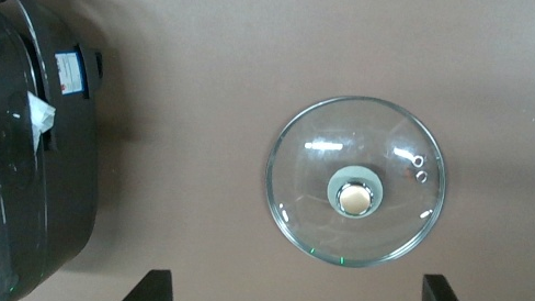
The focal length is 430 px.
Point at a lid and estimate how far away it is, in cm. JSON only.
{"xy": [356, 173], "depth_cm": 53.7}
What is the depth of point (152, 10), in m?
0.545
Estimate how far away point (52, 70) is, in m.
0.429
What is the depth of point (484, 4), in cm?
51.9
